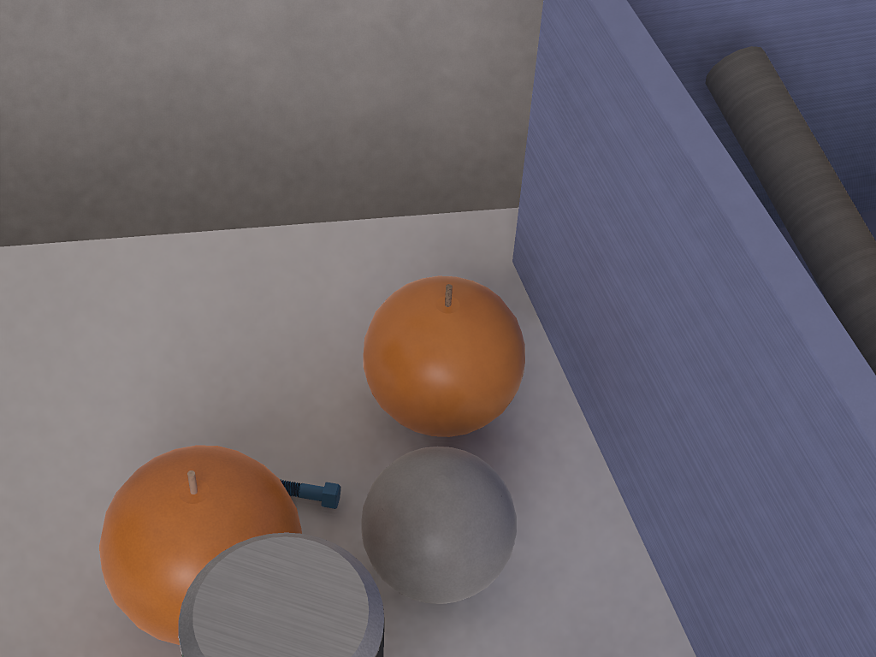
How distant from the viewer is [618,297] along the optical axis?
19.70 inches

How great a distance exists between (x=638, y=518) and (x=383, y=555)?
11.0 centimetres

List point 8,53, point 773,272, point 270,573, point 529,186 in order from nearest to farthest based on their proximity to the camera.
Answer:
point 270,573 < point 773,272 < point 529,186 < point 8,53

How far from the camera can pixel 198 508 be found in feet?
1.47

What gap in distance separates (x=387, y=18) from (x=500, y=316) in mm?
362

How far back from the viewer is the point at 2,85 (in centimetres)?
82.5

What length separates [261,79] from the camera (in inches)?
33.52

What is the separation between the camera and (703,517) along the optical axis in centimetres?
46.1

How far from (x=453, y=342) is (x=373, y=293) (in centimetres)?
10.3

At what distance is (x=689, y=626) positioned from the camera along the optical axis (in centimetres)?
49.3

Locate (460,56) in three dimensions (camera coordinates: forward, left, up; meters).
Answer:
(0.863, -0.015, 0.174)

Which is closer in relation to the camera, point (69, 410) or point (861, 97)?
point (69, 410)

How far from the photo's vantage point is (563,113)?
52.2 centimetres

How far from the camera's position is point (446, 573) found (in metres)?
0.47

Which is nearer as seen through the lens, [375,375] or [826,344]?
[826,344]

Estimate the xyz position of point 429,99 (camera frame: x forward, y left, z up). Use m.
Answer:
(0.885, 0.006, 0.150)

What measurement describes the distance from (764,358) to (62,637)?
26.9 centimetres
